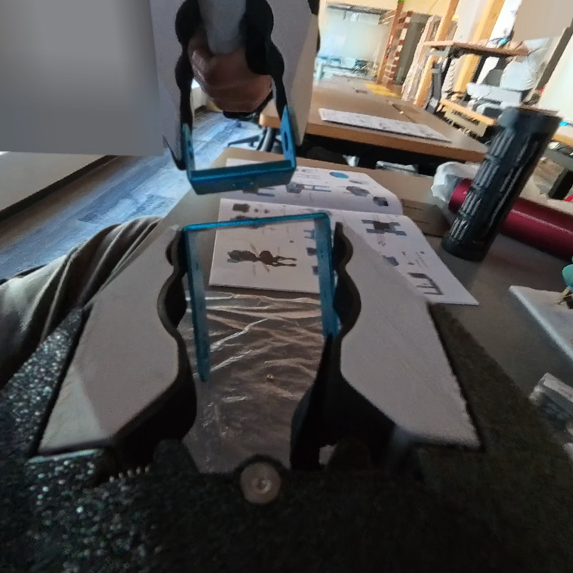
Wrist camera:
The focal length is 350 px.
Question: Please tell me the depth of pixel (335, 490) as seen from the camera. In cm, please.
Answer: 5.4

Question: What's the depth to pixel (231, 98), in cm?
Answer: 22.8

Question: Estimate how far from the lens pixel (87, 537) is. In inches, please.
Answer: 1.8

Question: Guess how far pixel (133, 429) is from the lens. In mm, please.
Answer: 64

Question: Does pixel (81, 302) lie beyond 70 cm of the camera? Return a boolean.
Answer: false

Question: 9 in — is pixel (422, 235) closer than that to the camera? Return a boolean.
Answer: false

